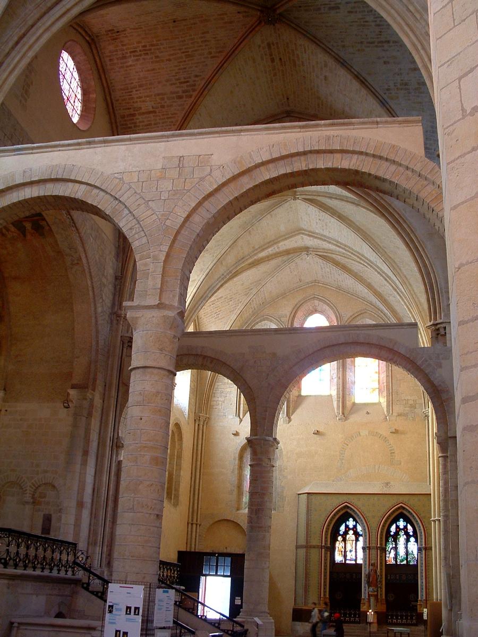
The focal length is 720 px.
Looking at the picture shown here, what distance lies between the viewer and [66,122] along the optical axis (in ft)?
45.4

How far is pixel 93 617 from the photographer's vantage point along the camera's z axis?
983 cm

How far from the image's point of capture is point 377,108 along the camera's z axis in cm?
1496

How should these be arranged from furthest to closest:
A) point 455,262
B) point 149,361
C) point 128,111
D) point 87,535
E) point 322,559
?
point 322,559, point 128,111, point 87,535, point 149,361, point 455,262

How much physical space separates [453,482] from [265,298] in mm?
11915

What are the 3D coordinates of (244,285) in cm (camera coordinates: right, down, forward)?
(17, -101, 2239)

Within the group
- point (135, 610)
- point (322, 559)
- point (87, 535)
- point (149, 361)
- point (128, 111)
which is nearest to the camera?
point (135, 610)

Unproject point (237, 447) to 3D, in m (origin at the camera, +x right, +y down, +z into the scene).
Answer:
(-0.06, 4.00, 22.31)

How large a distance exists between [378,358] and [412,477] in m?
7.24

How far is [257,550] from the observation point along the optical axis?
13.1 meters

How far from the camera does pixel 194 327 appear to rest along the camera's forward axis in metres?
22.5

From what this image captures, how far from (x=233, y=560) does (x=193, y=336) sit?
27.7 ft

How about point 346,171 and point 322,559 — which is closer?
point 346,171

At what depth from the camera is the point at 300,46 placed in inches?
601

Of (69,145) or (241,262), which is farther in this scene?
(241,262)

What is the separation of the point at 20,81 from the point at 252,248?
930 cm

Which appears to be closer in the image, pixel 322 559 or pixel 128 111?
pixel 128 111

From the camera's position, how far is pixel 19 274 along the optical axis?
14.1 meters

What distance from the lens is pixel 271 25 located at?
14.8m

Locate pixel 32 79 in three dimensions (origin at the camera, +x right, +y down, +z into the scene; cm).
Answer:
(-363, -420, 1267)

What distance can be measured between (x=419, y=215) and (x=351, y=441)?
8505 millimetres

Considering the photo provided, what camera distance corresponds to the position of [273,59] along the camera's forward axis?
51.8 ft

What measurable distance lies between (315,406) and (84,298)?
10.3 metres
